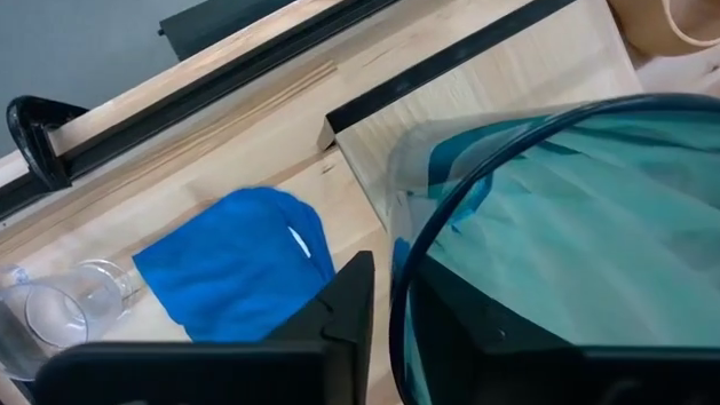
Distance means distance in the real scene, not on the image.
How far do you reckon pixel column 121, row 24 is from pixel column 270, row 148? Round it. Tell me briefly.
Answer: Best guess: 109 centimetres.
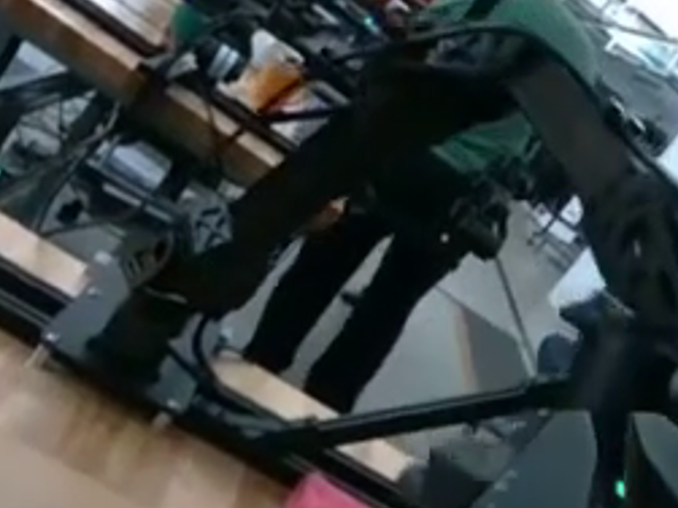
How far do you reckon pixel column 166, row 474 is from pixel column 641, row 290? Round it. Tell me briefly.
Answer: Best guess: 42 centimetres.
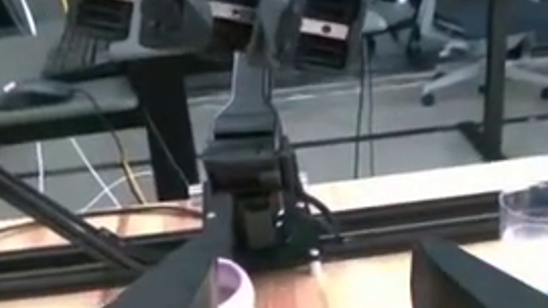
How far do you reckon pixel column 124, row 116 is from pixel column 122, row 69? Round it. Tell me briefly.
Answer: Best guess: 15 centimetres.
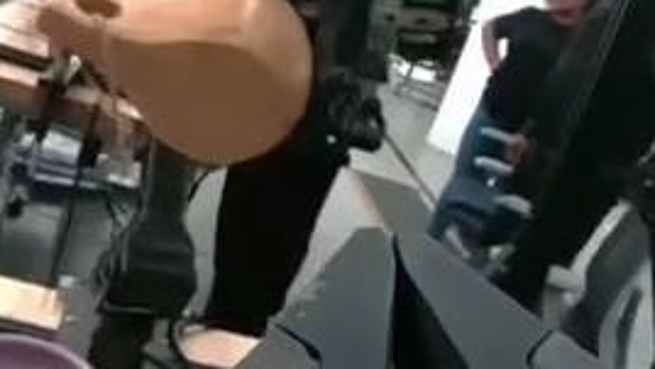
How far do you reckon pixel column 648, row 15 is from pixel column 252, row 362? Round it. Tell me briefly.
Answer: Best guess: 72 centimetres.
